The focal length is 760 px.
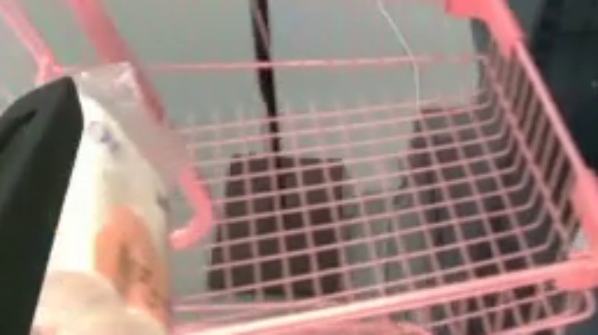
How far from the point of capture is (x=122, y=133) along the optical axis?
2.089 ft

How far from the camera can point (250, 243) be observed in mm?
1303

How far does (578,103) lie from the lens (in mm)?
789

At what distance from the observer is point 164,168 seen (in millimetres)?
691

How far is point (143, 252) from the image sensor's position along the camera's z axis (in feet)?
1.960

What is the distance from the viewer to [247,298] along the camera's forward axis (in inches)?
49.57

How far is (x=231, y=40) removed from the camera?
5.626 feet

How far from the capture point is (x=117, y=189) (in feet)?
1.962

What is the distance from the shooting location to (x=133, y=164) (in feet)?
2.102

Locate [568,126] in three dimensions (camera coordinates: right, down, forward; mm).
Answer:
(284, -43, 812)

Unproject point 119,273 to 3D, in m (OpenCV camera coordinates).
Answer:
(-0.129, 0.075, 0.559)
